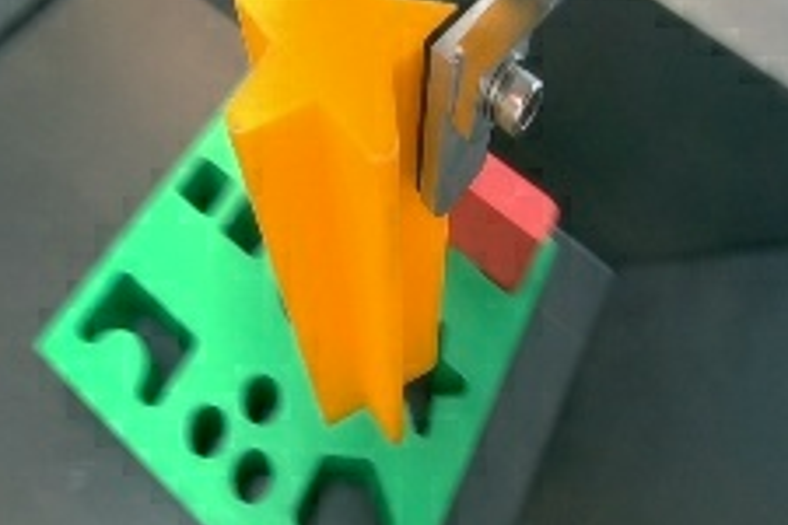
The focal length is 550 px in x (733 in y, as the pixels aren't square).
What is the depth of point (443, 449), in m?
0.305
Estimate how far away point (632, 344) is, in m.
0.361
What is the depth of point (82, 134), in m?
0.427
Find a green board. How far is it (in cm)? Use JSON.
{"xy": [215, 407], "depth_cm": 30.8}
